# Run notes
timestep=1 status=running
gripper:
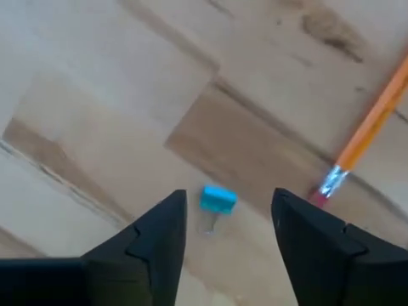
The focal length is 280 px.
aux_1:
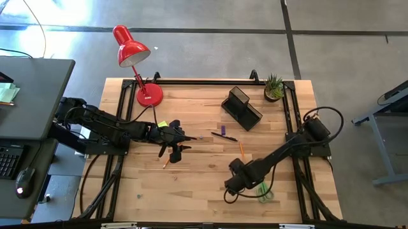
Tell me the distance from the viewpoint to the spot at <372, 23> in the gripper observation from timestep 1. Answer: about 115 millimeters
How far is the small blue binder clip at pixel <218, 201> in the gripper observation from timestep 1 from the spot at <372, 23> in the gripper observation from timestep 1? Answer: about 103 millimeters
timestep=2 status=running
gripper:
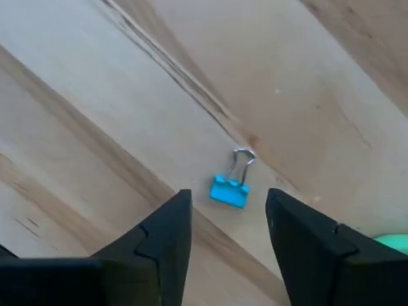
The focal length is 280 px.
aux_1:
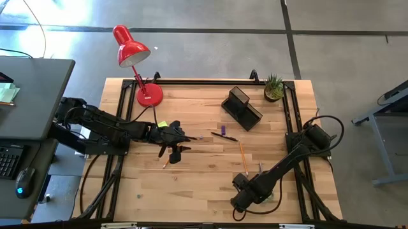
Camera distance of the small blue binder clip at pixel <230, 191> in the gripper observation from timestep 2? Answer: about 123 millimeters
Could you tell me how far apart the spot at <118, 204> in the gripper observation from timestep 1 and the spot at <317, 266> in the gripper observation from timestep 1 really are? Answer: about 100 millimeters
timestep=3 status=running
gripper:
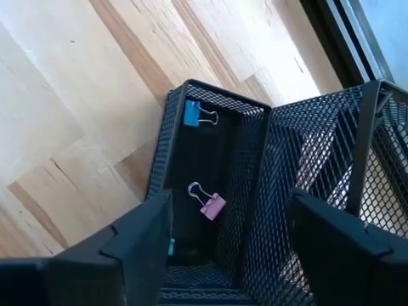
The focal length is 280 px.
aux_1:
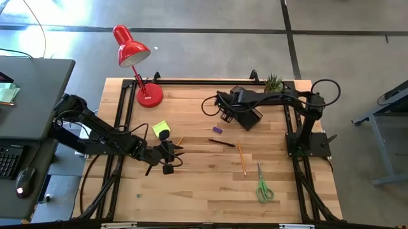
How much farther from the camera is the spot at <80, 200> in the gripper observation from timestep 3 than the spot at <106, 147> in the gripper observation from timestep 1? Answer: 22 millimeters
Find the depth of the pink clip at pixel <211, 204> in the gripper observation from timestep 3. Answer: about 181 millimeters
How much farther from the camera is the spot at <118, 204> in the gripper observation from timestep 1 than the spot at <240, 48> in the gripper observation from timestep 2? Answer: 37 millimeters
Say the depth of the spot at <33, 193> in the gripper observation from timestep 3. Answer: about 146 millimeters
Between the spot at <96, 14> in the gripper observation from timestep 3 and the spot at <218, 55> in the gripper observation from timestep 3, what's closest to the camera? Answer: the spot at <96, 14> in the gripper observation from timestep 3
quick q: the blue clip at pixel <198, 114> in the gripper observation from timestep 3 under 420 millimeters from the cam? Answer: yep
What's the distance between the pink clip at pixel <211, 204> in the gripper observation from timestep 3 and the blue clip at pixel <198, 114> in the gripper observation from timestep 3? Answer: about 58 millimeters
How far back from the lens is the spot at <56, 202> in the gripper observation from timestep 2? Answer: about 139 millimeters
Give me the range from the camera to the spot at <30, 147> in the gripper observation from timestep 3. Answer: about 145 millimeters
